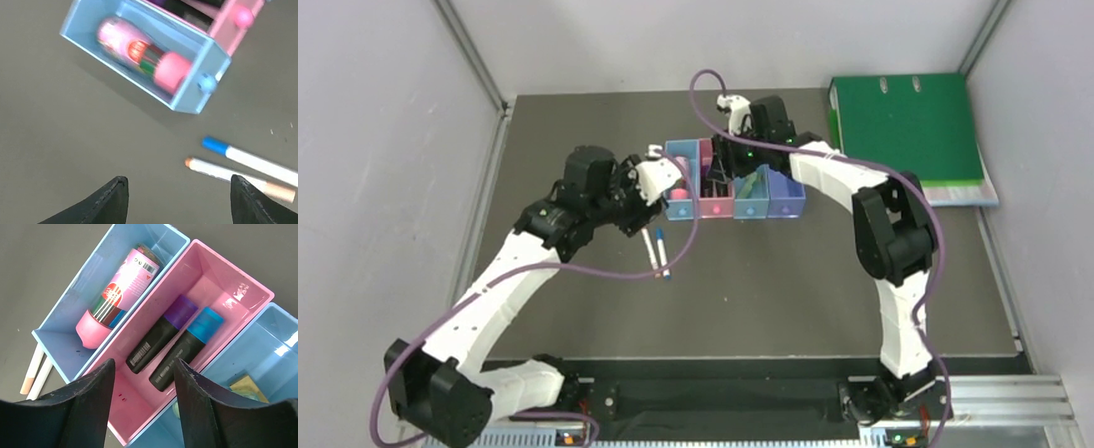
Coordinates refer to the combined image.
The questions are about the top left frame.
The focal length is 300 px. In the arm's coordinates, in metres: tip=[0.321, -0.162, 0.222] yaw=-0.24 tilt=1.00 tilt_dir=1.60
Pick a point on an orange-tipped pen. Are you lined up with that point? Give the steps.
Orange-tipped pen: pixel (212, 169)
Going straight down, the gripper lands at: (247, 174)
Error right in the picture ≈ -0.037 m
Error up in the picture ≈ 0.005 m
Picture right, in the arm's axes = (cos(yaw), sin(yaw)) = (cos(-0.24), sin(-0.24)) = (0.971, -0.238)
Picture up, in the arm's axes = (-sin(yaw), cos(yaw)) = (0.238, 0.971)
Move = error right · picture right + error up · picture up = -0.037 · (0.971, -0.238) + 0.005 · (0.238, 0.971) = (-0.035, 0.014) m
Goal = tip + move = (0.321, -0.162) + (-0.035, 0.014) = (0.286, -0.148) m
Length of the move = √((-0.035)² + 0.014²) = 0.038 m
Lined up (within 0.02 m)? 0.038 ≥ 0.02, so no
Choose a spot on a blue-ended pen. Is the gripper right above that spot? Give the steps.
Blue-ended pen: pixel (260, 164)
Going straight down, the gripper lands at: (247, 174)
Error right in the picture ≈ 0.015 m
Error up in the picture ≈ 0.012 m
Picture right, in the arm's axes = (cos(yaw), sin(yaw)) = (cos(-0.24), sin(-0.24)) = (0.971, -0.238)
Picture up, in the arm's axes = (-sin(yaw), cos(yaw)) = (0.238, 0.971)
Move = error right · picture right + error up · picture up = 0.015 · (0.971, -0.238) + 0.012 · (0.238, 0.971) = (0.017, 0.008) m
Goal = tip + move = (0.321, -0.162) + (0.017, 0.008) = (0.338, -0.154) m
Length of the move = √(0.017² + 0.008²) = 0.019 m
Lined up (within 0.02 m)? 0.019 < 0.02, so yes
